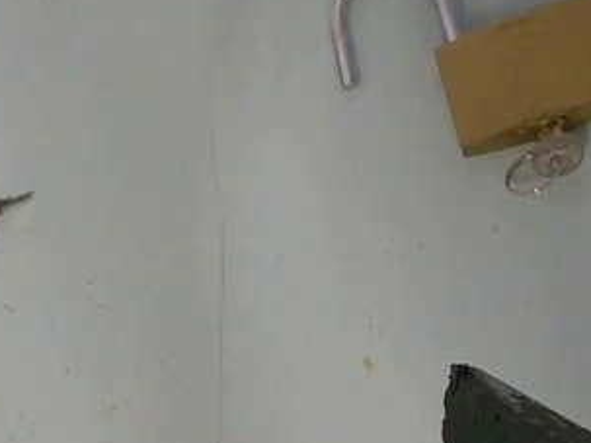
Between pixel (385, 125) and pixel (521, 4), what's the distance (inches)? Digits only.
3.0
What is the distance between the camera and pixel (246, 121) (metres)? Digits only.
0.405
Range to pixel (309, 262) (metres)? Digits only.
0.370
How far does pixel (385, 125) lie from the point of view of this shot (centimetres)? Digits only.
38.1
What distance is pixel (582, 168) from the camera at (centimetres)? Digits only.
34.7
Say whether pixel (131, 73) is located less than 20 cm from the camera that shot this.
No
